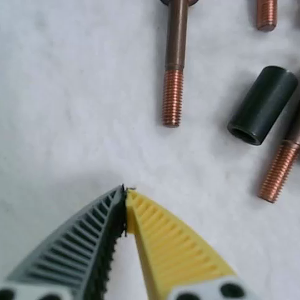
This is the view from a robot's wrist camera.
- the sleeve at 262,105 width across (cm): 1.8
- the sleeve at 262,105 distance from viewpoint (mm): 130
